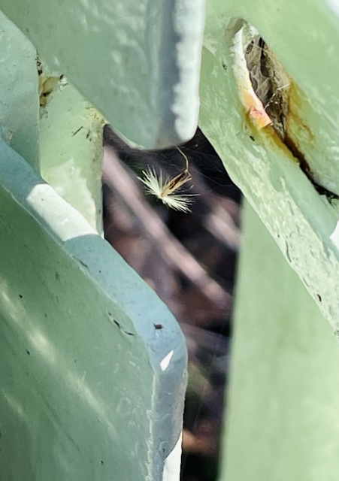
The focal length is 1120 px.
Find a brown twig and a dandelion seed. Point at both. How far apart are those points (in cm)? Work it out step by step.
Brown twig: pixel (161, 231), depth ≈ 26.7 cm
Dandelion seed: pixel (169, 187), depth ≈ 25.1 cm
Gap in the image plane ≈ 1.0 cm
Depth gap = 26.7 - 25.1 = 1.6 cm
Straight-line distance = √(gap in the image plane² + depth gap²) = √(1.0² + 1.6²) = 1.9 cm
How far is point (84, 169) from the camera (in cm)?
22.6
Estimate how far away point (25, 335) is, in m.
0.20
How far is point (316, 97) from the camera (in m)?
0.17
